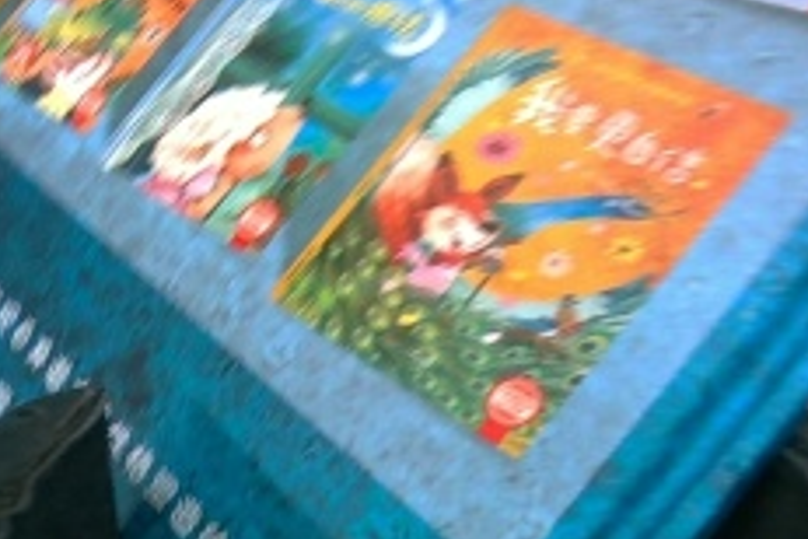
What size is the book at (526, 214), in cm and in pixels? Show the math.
Actual span ≈ 4.6 cm
Edge pixels: (393, 377), (653, 60)
Span in the image = sqrt((653 - 393)^2 + (377 - 60)^2) = 410 px
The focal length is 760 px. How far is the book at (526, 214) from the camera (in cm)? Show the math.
Depth = focal length * actual span / span in the image = 760 * 4.6 / 410 = 8.5 cm
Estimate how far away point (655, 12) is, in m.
0.09
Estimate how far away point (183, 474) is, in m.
0.09
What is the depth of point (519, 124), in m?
0.09
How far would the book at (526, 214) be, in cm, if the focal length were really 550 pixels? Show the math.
Depth = focal length * actual span / span in the image = 550 * 4.6 / 410 = 6.2 cm
